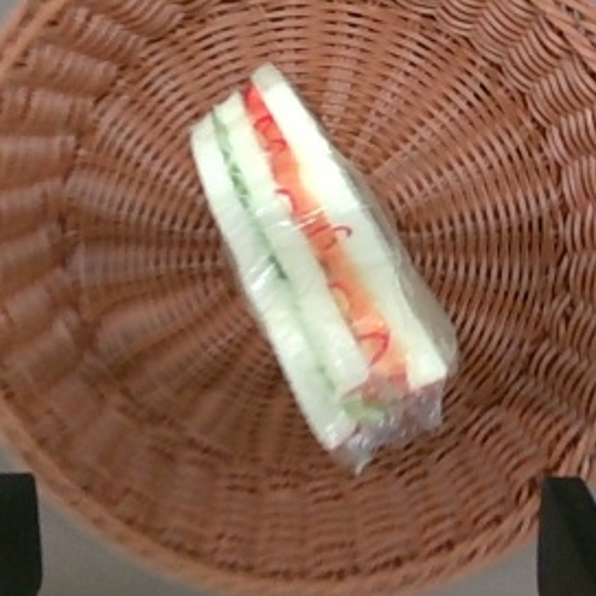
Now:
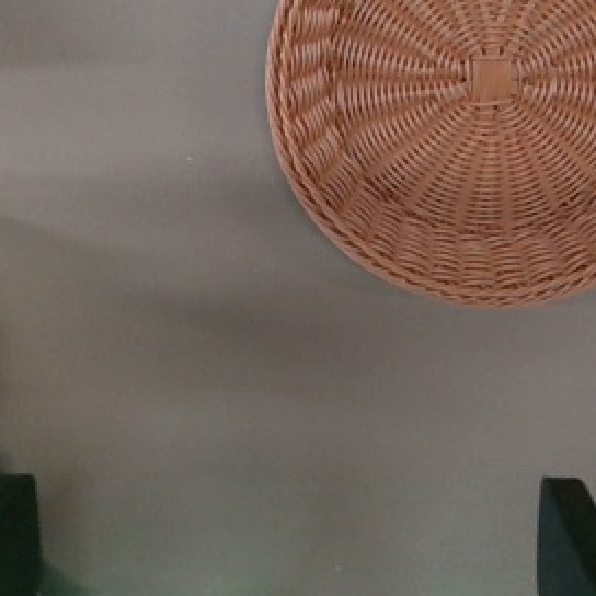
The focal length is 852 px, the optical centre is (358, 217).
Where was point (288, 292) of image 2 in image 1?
hidden
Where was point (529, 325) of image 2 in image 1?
out of view
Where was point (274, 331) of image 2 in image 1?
out of view
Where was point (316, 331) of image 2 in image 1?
out of view
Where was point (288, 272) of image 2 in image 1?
hidden
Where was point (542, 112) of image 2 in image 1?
hidden
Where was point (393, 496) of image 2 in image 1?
out of view
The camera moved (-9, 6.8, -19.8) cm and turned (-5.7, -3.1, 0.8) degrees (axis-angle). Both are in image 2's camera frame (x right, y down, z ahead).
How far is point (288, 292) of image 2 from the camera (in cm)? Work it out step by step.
In image 1: hidden, so can't triangulate
Estimated depth ≈ 63.3 cm
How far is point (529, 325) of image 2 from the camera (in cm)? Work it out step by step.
In image 1: out of view, so can't triangulate
Estimated depth ≈ 62.9 cm
